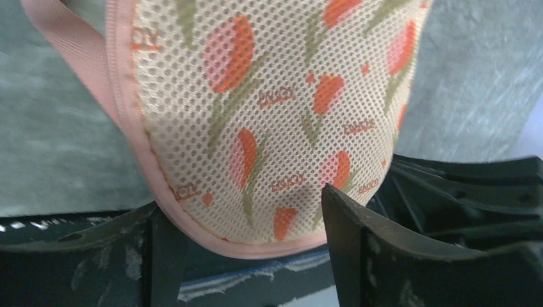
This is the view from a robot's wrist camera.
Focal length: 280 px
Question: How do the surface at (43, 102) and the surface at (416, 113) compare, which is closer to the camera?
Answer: surface at (43, 102)

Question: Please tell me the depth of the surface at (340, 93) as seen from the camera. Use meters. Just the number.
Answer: 0.147

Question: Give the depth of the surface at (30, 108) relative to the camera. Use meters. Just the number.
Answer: 0.120

